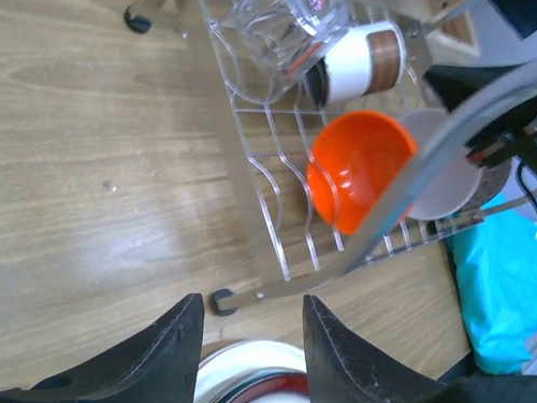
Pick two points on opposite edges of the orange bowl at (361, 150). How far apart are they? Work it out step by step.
Real size ≈ 10.8 cm
Edges: (316, 210), (387, 116)
Size in pixels = √((387 - 316)² + (210 - 116)²) = 118 px
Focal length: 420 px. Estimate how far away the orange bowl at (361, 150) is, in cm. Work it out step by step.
Depth = focal length · real size / size in pixels = 420 · 10.8 / 118 = 38.4 cm
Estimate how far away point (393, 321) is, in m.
0.519
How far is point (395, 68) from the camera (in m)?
0.414
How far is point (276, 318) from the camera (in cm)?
40.8
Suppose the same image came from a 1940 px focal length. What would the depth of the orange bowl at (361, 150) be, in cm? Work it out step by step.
Depth = focal length · real size / size in pixels = 1940 · 10.8 / 118 = 177.6 cm
